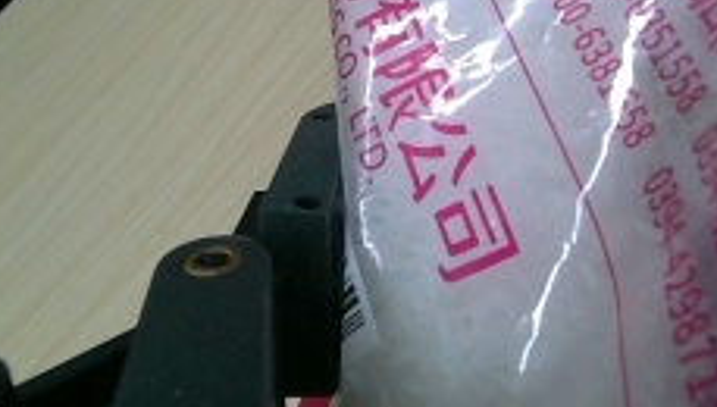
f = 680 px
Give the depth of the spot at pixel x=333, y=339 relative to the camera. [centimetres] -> 8.4 cm
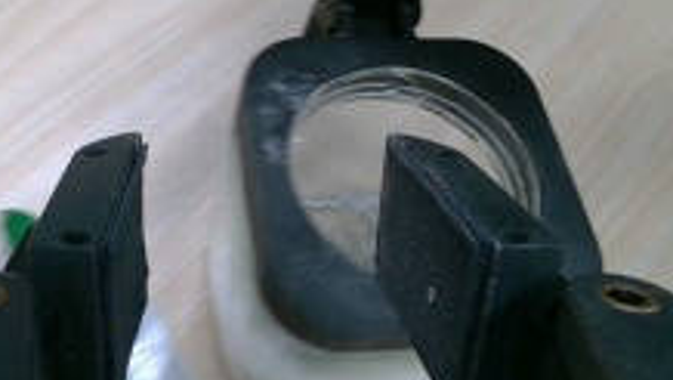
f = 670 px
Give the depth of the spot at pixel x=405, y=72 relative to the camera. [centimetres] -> 16.7 cm
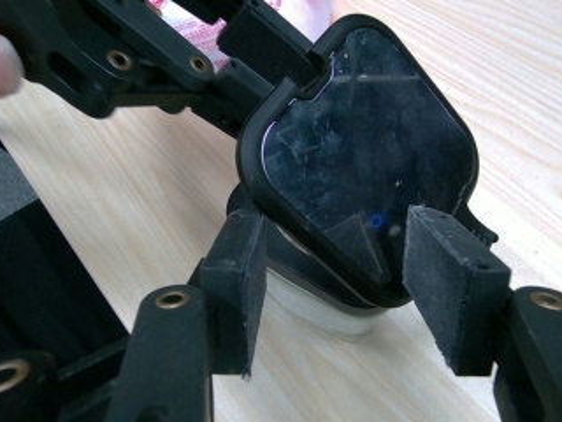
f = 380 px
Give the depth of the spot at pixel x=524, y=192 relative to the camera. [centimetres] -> 22.6 cm
